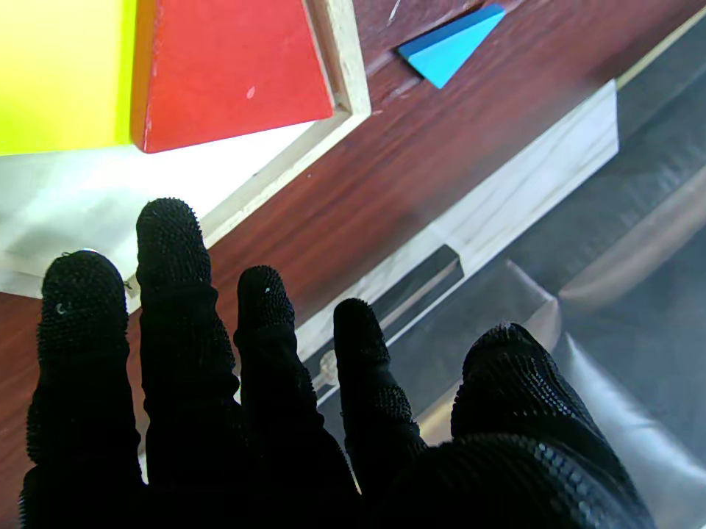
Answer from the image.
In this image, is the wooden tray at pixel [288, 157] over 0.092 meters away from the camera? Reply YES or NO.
YES
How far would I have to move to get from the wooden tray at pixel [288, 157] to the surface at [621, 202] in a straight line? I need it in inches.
About 19.2 inches
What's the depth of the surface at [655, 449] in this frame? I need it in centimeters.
About 44.6 centimeters
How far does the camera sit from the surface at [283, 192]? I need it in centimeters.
About 22.7 centimeters
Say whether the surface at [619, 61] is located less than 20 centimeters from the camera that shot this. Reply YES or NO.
NO
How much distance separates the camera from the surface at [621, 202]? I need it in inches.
About 20.6 inches
